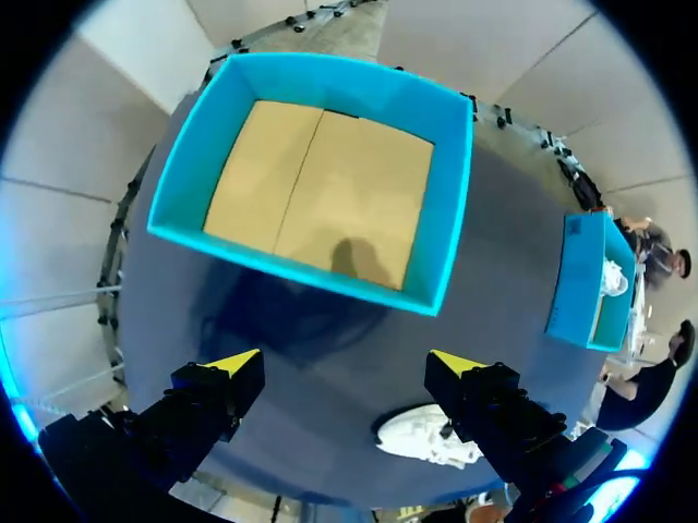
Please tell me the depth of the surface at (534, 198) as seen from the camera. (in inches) 14.8 inches
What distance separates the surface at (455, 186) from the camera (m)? 0.245 metres
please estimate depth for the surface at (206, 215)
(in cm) 34.7 centimetres
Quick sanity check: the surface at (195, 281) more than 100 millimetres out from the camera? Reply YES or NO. YES
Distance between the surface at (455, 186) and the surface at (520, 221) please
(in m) 0.268 metres
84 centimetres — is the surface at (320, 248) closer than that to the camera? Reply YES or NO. YES
